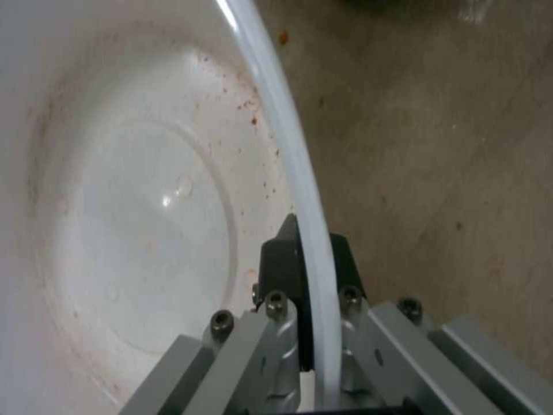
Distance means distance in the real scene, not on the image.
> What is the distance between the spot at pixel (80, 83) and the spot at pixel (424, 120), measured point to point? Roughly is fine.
Roughly 64 cm.
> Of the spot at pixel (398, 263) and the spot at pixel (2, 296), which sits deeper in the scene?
The spot at pixel (398, 263).
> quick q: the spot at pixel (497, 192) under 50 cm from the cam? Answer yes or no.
No.
